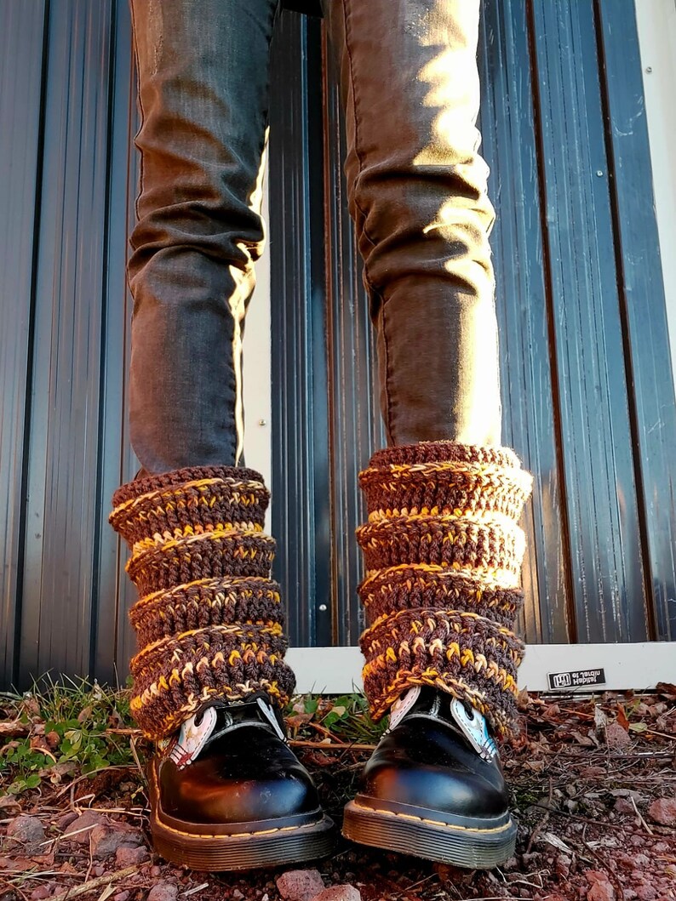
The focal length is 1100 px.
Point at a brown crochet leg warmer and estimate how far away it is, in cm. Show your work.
Pixel: (443, 574)
Edge pixels: (441, 441), (446, 690)
Apparent size = √((446 - 441)² + (690 - 441)²) = 249 px
Physical size ≈ 17.5 cm
Distance from the camera = focal length · physical size / apparent size = 1100 · 17.5 / 249 = 77.3 cm
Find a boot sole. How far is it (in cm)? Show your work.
Pixel: (238, 843)
Edge pixels: (151, 833), (332, 846)
Apparent size = √((332 - 151)² + (846 - 833)²) = 181 px
Physical size ≈ 11.2 cm
Distance from the camera = focal length · physical size / apparent size = 1100 · 11.2 / 181 = 68.1 cm
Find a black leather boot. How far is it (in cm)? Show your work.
Pixel: (234, 792)
Edge pixels: (174, 738), (312, 858)
Apparent size = √((312 - 174)² + (858 - 738)²) = 183 px
Physical size ≈ 11.7 cm
Distance from the camera = focal length · physical size / apparent size = 1100 · 11.7 / 183 = 70.3 cm
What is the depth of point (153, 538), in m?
0.799
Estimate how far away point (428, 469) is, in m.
0.777
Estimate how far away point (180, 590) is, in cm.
77.9
